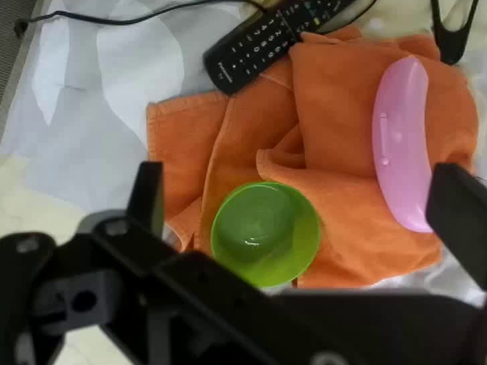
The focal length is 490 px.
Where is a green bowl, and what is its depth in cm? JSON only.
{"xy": [266, 235], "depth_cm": 57.8}
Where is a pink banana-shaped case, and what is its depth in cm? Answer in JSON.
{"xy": [402, 143], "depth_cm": 47.9}
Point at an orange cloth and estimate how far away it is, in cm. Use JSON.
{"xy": [332, 106], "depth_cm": 52.2}
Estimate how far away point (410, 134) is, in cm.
48.1
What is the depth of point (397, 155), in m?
0.48
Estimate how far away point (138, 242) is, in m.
0.11
